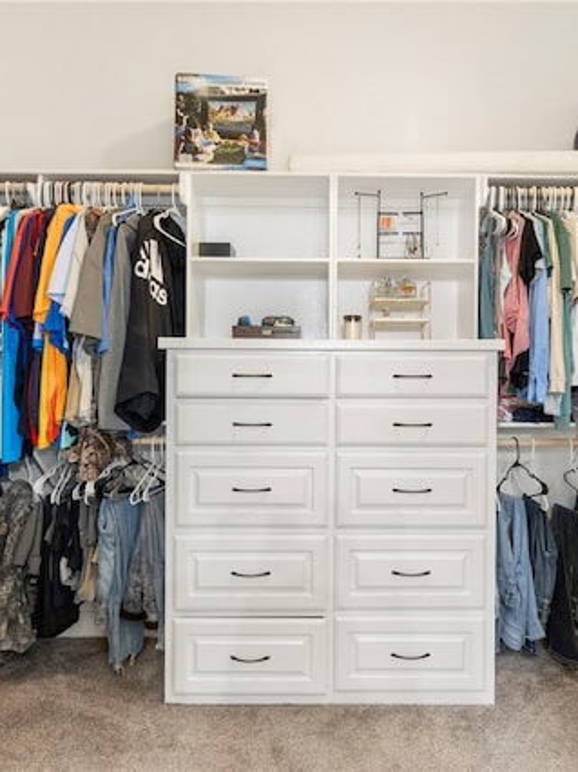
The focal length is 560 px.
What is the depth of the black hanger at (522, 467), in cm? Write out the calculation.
Edge pixels: (516, 436), (501, 493)
True size ≈ 25.6 cm
Apparent size = √((516 − 501)² + (493 − 436)²) = 59 px
Distance = focal length × true size ÷ apparent size = 560 × 25.6 ÷ 59 = 243.0 cm
